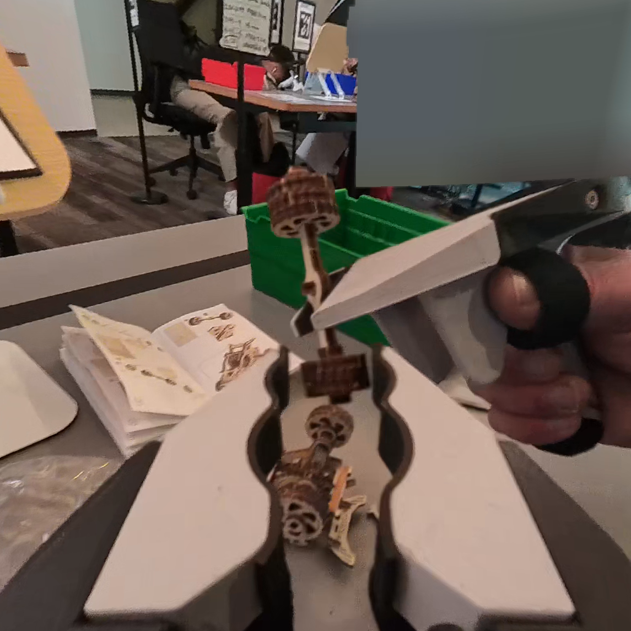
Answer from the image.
- Give me the range from the camera to the document stand at (42, 155). Use meters.
- 0.361 meters
- For this image, determine the depth of the point at (125, 581). Use meters.
- 0.061 meters
- What distance separates the crumpled plastic bag at (4, 510) from the camera (meters)?
- 0.261 meters
- How far into the scene is the green bin at (376, 235), counting from the camera (meters)?
- 0.702 meters
- Please estimate how far the crumpled plastic bag at (4, 510) lies from the green bin at (376, 235). Use meters.
- 0.572 meters
- What is the depth value of the point at (59, 52) (meters)?
- 4.285 meters
- Answer this for the image: the point at (300, 90) closer to the camera than the open instruction booklet at (158, 372)?
- no
- Please determine how far apart the document stand at (42, 155) and the open instruction booklet at (158, 372) are. Use meters.
- 0.177 meters
